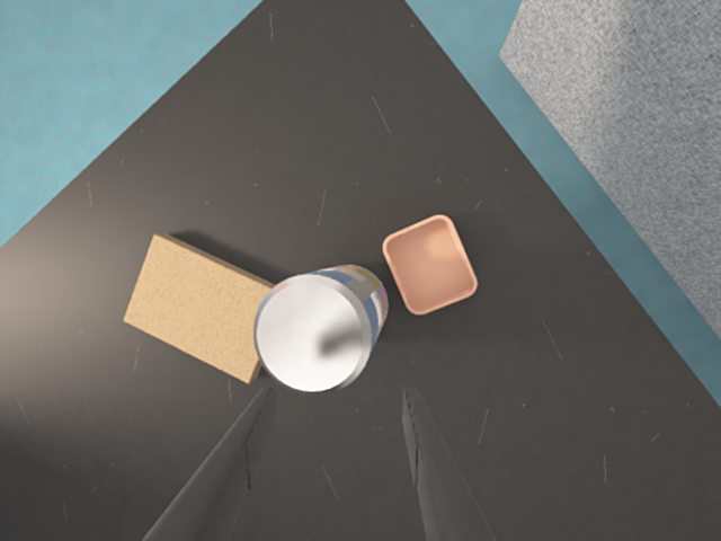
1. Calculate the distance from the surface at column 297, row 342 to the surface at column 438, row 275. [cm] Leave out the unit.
14.7
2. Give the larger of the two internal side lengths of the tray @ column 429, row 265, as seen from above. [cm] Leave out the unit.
6.2
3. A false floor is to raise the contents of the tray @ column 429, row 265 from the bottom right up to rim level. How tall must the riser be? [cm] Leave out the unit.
1.5
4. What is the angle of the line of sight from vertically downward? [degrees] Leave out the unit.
9
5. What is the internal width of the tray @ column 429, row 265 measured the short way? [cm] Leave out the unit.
5.2
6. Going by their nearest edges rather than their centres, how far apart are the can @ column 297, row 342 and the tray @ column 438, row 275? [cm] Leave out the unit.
1.2
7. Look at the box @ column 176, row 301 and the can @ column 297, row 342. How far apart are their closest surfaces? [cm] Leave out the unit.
1.9
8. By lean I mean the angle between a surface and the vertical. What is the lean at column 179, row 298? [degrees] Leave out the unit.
90
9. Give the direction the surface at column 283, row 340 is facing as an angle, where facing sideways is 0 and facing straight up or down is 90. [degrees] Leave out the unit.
90
